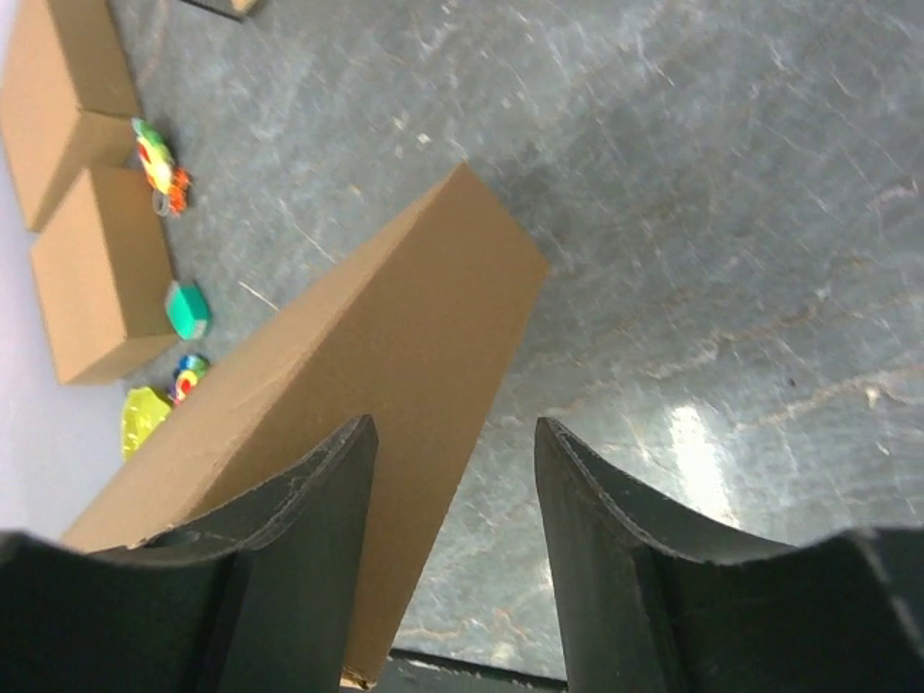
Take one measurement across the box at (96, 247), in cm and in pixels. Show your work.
Physical size ≈ 23.4 cm
Opposite edges: (80, 175), (126, 374)
Apparent size = √((126 - 80)² + (374 - 175)²) = 204 px
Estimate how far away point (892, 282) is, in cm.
21.8
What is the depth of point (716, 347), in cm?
26.3
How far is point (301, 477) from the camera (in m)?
0.100
